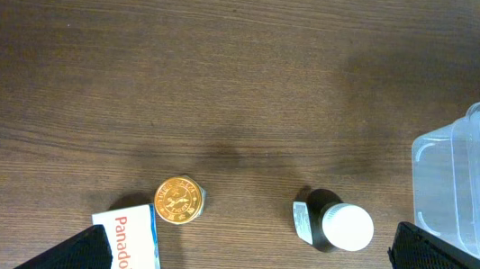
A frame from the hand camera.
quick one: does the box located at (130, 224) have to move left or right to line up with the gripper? Right
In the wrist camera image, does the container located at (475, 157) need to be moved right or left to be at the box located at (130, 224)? Left
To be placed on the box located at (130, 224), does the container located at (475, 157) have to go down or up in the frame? Down
